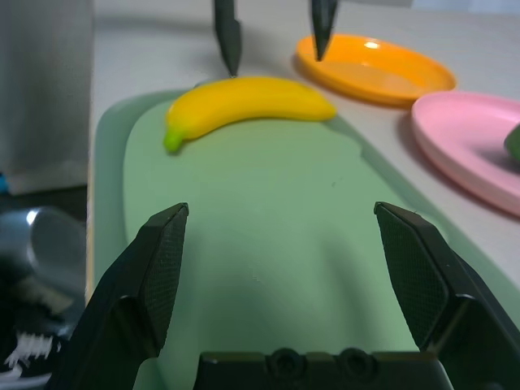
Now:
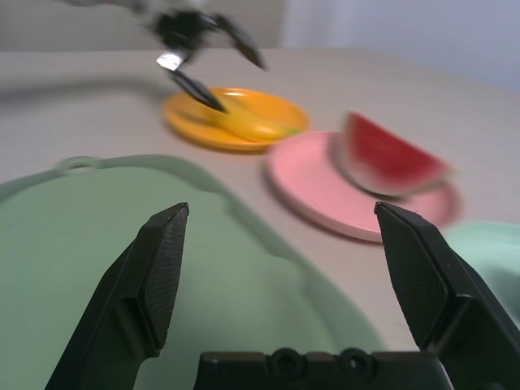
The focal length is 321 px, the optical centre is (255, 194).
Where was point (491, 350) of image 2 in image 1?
on the gripper
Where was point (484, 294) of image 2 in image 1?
on the gripper
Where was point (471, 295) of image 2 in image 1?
on the gripper
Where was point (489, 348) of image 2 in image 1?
on the gripper
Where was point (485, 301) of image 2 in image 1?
on the gripper
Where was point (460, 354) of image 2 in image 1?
on the gripper
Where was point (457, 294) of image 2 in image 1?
on the gripper
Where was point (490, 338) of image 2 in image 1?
on the gripper
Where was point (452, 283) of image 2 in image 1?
on the gripper
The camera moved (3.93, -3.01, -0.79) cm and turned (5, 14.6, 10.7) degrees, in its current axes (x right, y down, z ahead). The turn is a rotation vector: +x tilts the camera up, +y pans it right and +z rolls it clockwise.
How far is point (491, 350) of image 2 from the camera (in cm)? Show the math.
Match in image 1: it moves with the camera, so can't triangulate
Depth ≈ 6.9 cm
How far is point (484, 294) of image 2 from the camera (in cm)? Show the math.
Match in image 1: it moves with the camera, so can't triangulate
Depth ≈ 7.5 cm
